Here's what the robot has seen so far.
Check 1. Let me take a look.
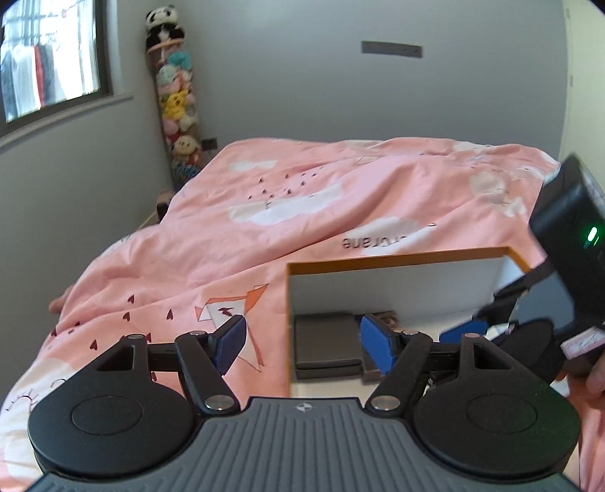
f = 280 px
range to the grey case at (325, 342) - 30.7 cm
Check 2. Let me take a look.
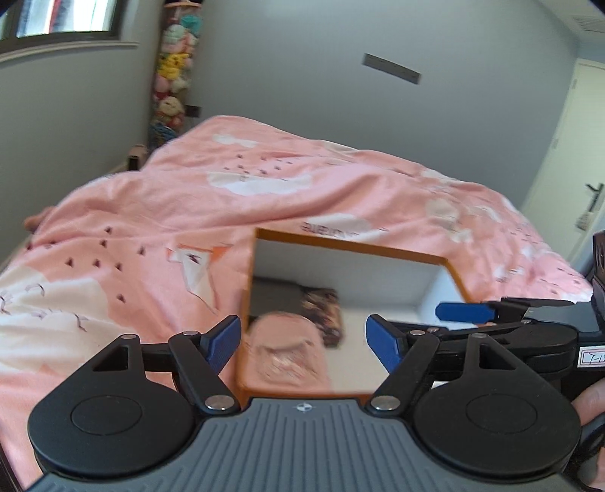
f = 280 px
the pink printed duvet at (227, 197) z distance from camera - 48.6 cm
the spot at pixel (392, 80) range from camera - 163.6 cm
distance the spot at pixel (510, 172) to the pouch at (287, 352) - 257.3 cm
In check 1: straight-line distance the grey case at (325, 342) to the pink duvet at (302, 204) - 28.4 cm
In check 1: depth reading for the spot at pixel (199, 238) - 42.7 cm
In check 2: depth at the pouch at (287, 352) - 27.9 cm
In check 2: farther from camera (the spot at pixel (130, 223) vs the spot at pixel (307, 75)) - The spot at pixel (307, 75)
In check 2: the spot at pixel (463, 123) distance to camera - 174.2 cm
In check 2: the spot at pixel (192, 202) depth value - 44.6 cm
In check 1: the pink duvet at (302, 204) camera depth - 51.6 cm
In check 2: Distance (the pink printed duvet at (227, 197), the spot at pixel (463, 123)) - 205.4 cm
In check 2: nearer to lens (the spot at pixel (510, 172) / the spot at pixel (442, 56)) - The spot at pixel (442, 56)
